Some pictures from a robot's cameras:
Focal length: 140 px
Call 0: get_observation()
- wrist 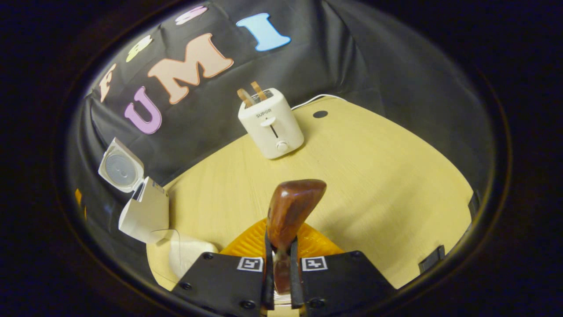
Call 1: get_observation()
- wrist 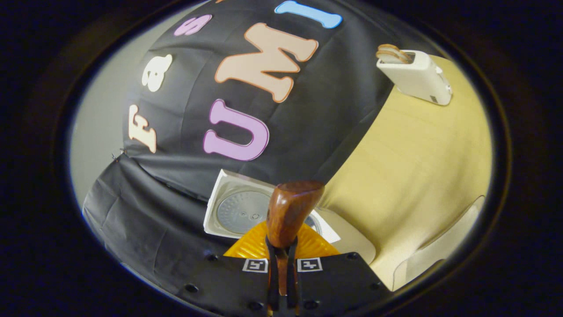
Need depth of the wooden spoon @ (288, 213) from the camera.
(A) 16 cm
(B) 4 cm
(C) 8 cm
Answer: (C)
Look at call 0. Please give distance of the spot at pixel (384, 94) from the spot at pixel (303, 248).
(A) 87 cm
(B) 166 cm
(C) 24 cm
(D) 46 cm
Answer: (A)
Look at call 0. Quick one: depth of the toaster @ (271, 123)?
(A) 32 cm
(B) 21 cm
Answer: (A)
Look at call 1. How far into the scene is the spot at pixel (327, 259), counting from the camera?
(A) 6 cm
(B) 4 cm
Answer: (A)
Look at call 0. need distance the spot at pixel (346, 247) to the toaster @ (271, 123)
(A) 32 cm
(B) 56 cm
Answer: (A)
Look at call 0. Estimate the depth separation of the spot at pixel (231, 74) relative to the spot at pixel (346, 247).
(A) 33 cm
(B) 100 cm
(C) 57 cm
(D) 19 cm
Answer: (A)
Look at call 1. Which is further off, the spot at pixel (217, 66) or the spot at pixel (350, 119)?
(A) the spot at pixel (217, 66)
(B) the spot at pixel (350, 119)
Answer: (B)
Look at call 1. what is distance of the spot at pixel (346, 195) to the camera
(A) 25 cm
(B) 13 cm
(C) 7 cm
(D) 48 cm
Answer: (D)
